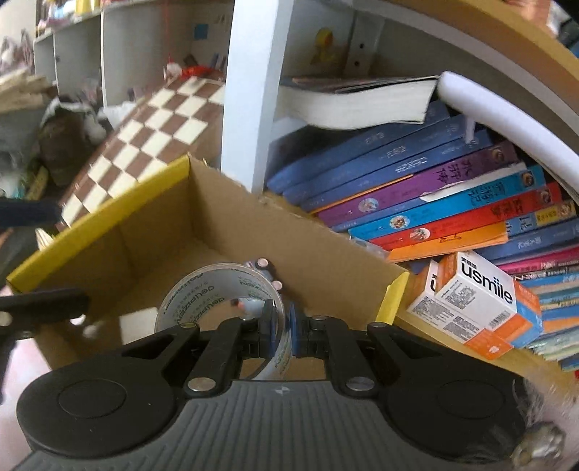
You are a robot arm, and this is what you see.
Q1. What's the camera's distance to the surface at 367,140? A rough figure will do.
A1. 251 mm

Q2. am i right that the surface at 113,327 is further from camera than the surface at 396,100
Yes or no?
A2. yes

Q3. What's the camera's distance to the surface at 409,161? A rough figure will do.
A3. 237 mm

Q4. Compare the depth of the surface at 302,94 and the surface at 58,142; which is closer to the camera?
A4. the surface at 302,94

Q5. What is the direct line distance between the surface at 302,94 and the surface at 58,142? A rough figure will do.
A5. 314 mm

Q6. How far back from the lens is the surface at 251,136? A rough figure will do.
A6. 208 mm

